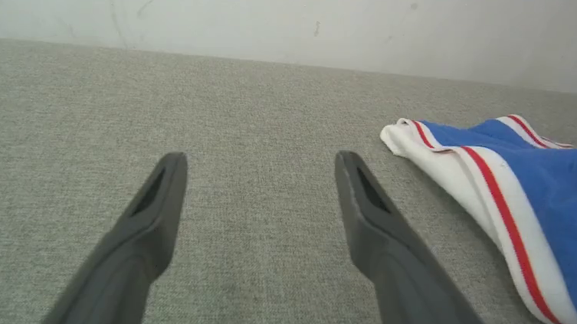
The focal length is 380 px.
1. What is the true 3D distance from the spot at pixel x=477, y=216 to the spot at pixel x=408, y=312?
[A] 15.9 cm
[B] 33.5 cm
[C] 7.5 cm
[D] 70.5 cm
A
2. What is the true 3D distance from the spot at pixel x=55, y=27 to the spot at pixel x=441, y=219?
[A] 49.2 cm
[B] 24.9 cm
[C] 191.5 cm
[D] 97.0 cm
A
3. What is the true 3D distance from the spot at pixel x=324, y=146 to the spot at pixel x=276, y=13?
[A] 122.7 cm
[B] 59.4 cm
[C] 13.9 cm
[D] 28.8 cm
D
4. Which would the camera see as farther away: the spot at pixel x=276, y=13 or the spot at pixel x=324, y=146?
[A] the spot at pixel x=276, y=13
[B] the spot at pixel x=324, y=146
A
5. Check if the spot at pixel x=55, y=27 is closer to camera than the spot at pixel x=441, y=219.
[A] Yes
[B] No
B
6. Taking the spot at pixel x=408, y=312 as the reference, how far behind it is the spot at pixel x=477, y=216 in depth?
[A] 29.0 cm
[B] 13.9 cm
B
